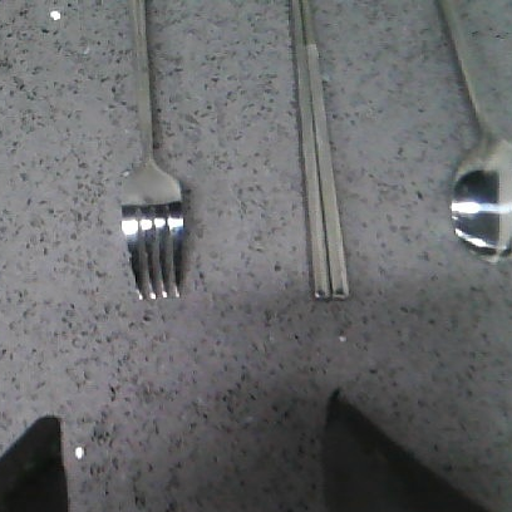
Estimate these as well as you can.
the fork located at (x=152, y=191) up/down offset (gripper frame):
2.1 cm up
the fork located at (x=152, y=191) sideways correction:
1.6 cm to the left
the fork located at (x=152, y=191) forward distance from tips along the gripper's axis:
14.1 cm
